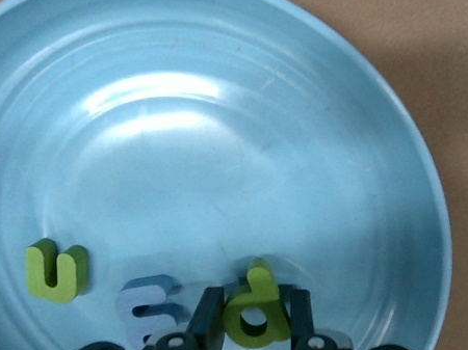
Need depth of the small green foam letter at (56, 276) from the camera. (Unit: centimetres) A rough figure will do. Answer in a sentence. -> The camera is separated from the small green foam letter at (56, 276) by 17 cm.
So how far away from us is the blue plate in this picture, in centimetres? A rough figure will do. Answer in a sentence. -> In camera coordinates, the blue plate has a depth of 15 cm.
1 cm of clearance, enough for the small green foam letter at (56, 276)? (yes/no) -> no
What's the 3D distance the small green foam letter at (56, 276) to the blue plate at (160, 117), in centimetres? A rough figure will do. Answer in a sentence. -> The segment joining the small green foam letter at (56, 276) and the blue plate at (160, 117) has a length of 8 cm.
